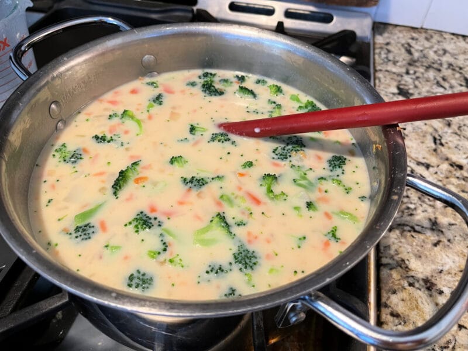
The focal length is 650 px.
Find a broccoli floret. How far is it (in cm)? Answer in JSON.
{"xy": [199, 181], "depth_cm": 56.5}
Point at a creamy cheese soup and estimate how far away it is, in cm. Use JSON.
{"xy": [196, 189], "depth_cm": 56.0}
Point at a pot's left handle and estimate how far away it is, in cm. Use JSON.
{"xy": [52, 32], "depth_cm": 57.6}
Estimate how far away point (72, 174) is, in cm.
57.4
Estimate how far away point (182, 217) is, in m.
0.539
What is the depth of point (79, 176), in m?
0.571
